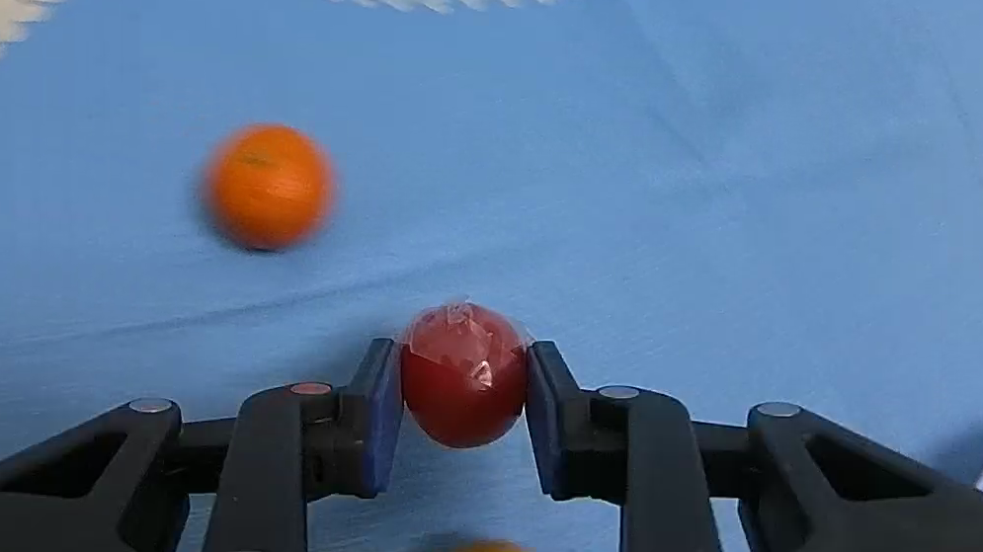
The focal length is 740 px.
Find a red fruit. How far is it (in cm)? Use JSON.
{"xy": [462, 387], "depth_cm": 13.4}
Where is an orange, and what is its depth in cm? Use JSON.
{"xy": [268, 185], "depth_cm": 20.9}
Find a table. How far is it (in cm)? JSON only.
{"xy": [786, 212], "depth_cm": 25.0}
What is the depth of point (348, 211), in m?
0.24
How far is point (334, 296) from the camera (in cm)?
21.8
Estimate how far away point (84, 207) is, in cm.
22.7
